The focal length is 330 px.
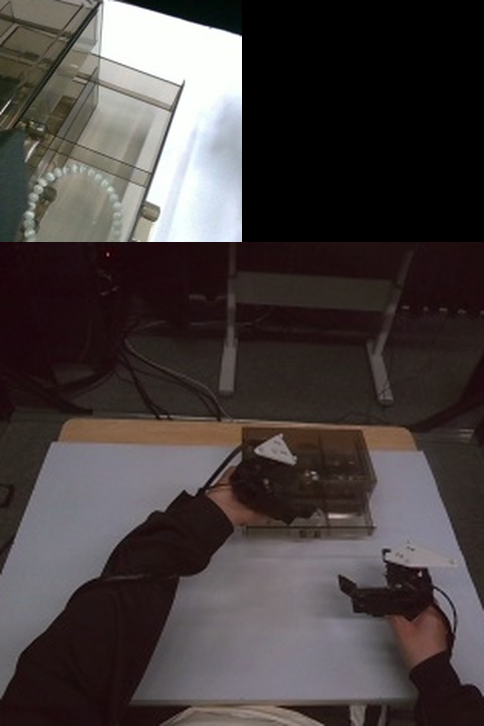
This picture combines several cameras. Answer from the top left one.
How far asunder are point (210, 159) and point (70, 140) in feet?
0.39

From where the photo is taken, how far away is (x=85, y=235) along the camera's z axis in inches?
8.94

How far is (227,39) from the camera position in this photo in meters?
0.39

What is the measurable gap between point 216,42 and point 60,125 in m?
0.24

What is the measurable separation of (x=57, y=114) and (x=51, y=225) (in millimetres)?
80

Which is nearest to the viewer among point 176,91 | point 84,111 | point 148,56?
point 176,91

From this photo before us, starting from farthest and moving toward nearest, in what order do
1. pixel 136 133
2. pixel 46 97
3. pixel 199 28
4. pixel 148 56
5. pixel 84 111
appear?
pixel 199 28, pixel 148 56, pixel 136 133, pixel 84 111, pixel 46 97

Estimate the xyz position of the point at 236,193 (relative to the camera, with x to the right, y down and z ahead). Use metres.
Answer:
(0.090, 0.057, 0.262)

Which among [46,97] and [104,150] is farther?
[104,150]

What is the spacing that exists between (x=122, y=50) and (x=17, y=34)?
5.52 inches

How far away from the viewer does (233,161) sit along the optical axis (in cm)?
28.2

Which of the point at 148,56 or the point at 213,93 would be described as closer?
the point at 213,93

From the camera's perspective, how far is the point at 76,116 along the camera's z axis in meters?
0.25

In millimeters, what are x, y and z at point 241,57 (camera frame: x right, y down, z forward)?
(130, -68, 372)

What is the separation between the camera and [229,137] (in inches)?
11.73

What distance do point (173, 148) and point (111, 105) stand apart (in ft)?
0.23

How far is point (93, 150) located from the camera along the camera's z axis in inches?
10.63

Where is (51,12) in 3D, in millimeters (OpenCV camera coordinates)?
(-48, -74, 230)

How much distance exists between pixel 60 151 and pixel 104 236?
6.7 cm

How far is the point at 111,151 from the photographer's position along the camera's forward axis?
0.28 metres

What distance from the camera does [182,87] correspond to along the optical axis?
0.793ft

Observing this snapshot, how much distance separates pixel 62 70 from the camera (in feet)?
0.64

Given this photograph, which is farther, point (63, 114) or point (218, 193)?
point (218, 193)
